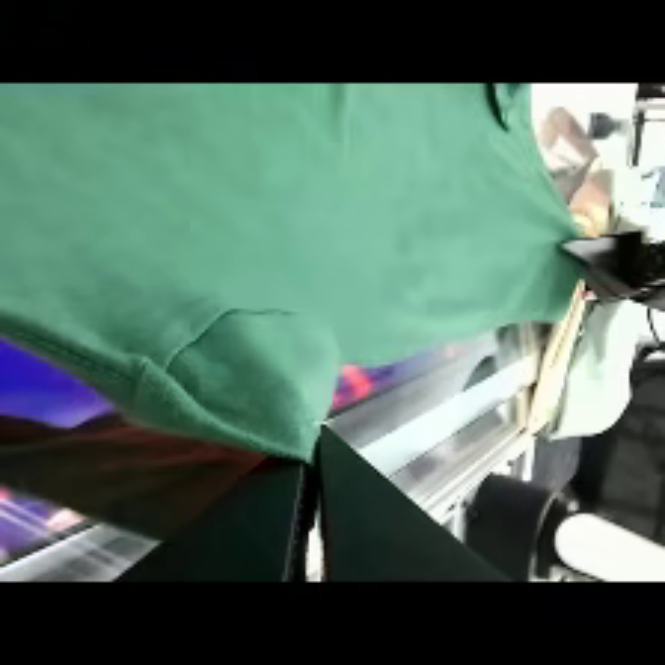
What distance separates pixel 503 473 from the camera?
2.581ft

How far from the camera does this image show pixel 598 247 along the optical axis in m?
0.64

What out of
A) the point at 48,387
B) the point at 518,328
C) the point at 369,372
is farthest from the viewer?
the point at 518,328

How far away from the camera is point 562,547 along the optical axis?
0.67m

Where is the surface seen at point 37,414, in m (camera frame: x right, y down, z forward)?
(-0.115, 0.030, 0.299)

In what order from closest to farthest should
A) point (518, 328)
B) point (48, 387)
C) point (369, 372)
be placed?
point (48, 387), point (369, 372), point (518, 328)

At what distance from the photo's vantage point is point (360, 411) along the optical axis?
0.55 metres

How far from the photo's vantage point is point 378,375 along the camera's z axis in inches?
22.32

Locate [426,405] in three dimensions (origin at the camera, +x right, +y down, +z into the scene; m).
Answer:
(0.105, 0.056, 0.646)

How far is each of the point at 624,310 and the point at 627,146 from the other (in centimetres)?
32.4

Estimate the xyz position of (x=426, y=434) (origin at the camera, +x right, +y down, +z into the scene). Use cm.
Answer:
(10.5, 8.3, 64.9)

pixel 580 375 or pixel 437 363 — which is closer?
pixel 437 363

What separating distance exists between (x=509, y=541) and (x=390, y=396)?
0.23m

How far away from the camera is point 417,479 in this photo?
650mm

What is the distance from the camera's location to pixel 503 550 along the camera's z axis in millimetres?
703

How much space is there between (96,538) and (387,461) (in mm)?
306

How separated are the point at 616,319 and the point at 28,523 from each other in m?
0.75

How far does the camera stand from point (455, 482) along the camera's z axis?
0.72m

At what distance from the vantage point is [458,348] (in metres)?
0.69

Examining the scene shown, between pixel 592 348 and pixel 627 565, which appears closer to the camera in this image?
pixel 627 565

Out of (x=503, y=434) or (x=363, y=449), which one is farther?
(x=503, y=434)

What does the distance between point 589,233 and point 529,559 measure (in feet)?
1.29

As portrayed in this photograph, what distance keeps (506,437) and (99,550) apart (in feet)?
2.00
